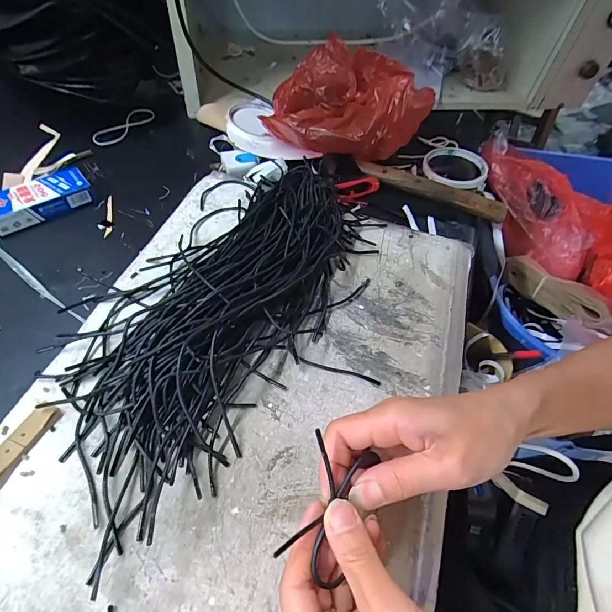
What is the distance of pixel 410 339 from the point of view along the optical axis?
1.096 ft

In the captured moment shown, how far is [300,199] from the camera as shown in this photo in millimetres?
383

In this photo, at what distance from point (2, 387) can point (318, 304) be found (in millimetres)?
272

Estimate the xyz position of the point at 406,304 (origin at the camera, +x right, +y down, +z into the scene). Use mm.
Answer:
(94, -2, 355)

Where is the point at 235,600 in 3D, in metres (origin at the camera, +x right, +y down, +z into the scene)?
(-0.041, 0.170, 0.219)

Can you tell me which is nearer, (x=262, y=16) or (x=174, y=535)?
(x=174, y=535)

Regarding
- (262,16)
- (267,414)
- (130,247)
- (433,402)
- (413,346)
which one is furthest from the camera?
(262,16)

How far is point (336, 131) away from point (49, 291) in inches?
13.73

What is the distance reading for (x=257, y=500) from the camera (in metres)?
0.251

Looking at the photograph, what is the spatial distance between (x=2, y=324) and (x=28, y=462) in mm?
156

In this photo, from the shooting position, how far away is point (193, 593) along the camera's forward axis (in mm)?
220

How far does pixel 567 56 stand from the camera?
0.568 m

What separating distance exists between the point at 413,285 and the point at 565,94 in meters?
0.537

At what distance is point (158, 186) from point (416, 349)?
0.363 m

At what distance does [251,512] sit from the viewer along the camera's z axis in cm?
24.7

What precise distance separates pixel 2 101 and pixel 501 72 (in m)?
0.727

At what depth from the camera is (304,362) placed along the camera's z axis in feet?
1.025

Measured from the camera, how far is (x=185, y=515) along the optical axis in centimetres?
24.3

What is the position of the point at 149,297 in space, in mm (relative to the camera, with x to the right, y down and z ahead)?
(-138, -8, 336)

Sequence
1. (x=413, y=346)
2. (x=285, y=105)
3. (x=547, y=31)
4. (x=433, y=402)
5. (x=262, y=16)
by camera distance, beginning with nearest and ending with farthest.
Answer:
(x=433, y=402) < (x=413, y=346) < (x=285, y=105) < (x=547, y=31) < (x=262, y=16)

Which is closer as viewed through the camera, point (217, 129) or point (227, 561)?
point (227, 561)

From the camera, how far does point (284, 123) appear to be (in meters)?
0.463

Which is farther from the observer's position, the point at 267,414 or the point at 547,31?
the point at 547,31
